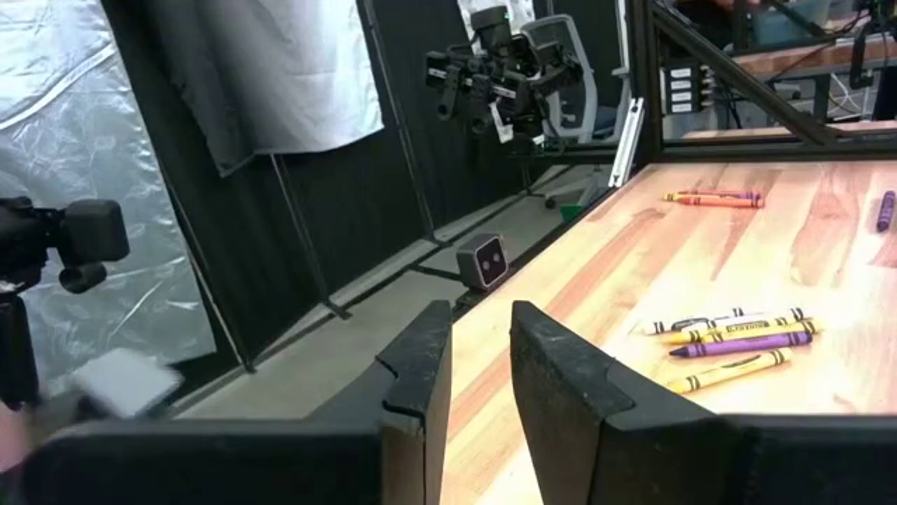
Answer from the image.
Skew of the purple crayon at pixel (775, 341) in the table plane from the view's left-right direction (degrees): 3
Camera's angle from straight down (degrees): 67
